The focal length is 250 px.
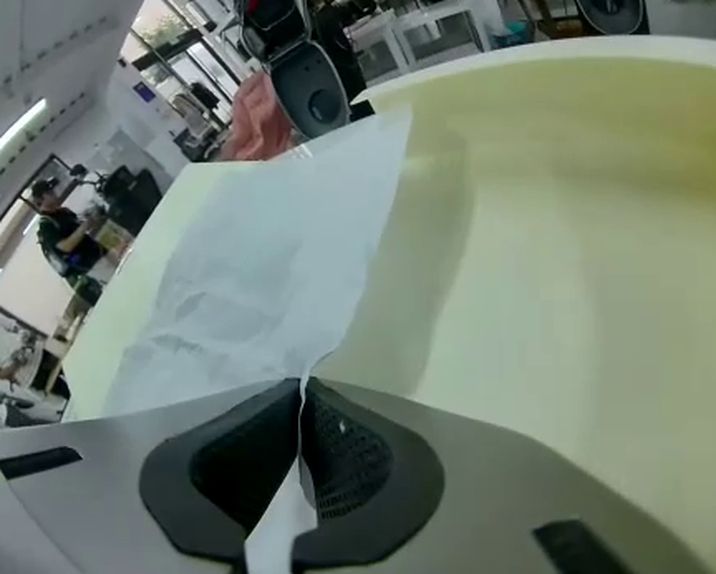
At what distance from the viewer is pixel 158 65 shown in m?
2.992

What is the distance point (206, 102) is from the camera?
377.4cm

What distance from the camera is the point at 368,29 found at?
994 mm

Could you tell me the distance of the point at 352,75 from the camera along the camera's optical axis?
0.926m

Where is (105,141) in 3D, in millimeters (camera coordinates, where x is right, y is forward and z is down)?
(-3893, 2260, -2251)

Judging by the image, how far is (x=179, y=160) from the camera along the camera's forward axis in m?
3.441

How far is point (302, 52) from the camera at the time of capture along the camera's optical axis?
0.784 metres

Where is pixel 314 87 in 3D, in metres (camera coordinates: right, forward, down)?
(-0.161, 0.914, -0.903)

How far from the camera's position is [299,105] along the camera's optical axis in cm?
96.9

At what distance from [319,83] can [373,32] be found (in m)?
0.533

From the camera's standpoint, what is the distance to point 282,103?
37.44 inches

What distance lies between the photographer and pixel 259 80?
1.662m

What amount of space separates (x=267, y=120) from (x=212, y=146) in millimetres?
3199

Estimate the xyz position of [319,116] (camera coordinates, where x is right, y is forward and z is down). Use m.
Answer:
(-0.156, 1.019, -0.806)
